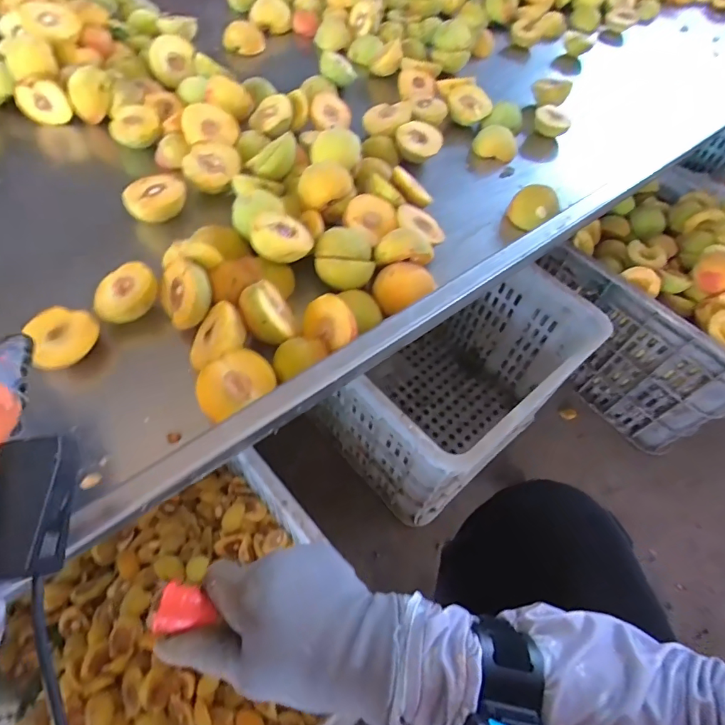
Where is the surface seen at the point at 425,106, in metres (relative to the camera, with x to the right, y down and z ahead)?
(0.086, -0.348, 0.627)

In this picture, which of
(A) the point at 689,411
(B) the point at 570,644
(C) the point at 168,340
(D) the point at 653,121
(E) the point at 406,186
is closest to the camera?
(B) the point at 570,644

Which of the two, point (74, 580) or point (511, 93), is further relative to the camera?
point (511, 93)

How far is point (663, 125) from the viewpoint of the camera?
0.88 meters

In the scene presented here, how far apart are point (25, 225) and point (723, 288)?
922 millimetres

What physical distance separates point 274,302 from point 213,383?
9.5 cm

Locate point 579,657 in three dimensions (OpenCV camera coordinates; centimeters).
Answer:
(12.4, 16.9, 26.4)

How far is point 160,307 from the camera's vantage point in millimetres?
452

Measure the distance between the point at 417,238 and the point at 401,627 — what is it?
0.35 meters

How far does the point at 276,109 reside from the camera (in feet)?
1.97

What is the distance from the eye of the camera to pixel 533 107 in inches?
26.45

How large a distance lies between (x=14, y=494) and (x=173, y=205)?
0.37 metres

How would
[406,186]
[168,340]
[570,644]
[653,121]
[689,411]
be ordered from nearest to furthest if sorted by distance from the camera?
[570,644] → [168,340] → [406,186] → [689,411] → [653,121]

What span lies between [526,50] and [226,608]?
0.97m

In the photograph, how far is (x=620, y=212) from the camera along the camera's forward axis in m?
0.79

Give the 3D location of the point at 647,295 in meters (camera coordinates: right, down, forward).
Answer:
(0.428, -0.101, 0.691)

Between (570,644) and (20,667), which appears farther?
(20,667)

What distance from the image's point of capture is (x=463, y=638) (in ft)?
0.85

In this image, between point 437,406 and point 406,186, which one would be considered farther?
point 437,406

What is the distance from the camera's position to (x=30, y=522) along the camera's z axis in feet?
0.77

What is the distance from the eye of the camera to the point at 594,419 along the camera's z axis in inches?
34.12

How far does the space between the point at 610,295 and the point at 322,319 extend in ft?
1.71

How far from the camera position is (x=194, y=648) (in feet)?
0.90
